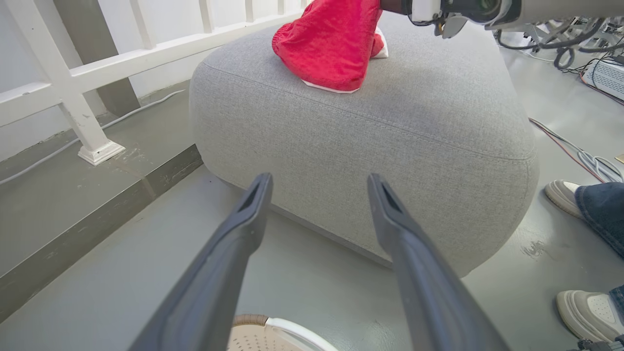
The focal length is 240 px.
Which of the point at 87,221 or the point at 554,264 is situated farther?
the point at 554,264

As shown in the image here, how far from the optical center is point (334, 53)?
30.1 cm

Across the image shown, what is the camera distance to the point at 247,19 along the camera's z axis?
0.795m

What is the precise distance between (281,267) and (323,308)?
10.7 cm

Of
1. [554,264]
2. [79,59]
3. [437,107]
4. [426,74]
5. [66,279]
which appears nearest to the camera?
[437,107]

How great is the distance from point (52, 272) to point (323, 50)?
23.14 inches

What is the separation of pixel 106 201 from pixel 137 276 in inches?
6.24

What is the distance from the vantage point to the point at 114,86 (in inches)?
25.85

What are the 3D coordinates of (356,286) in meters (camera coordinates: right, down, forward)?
(0.086, 0.230, 0.448)

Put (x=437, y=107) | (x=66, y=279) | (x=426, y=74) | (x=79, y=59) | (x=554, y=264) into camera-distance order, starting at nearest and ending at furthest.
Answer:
1. (x=437, y=107)
2. (x=426, y=74)
3. (x=66, y=279)
4. (x=554, y=264)
5. (x=79, y=59)

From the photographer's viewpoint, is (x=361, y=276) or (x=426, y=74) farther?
(x=361, y=276)

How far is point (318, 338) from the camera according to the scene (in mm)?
245

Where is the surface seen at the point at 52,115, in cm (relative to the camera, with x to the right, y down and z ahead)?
(-64.6, -12.5, 55.8)

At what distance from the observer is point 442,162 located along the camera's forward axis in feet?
0.881

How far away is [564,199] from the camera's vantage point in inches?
25.03

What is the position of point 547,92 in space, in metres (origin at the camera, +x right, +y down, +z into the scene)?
(1.445, -0.445, 1.385)

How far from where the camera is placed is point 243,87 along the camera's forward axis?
343 mm

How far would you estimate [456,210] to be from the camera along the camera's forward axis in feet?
0.911

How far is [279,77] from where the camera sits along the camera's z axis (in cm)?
33.2

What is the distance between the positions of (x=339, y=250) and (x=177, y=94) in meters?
0.711

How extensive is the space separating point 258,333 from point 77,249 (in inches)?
15.83

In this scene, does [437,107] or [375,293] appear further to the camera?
[375,293]

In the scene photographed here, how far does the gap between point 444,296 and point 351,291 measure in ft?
1.438
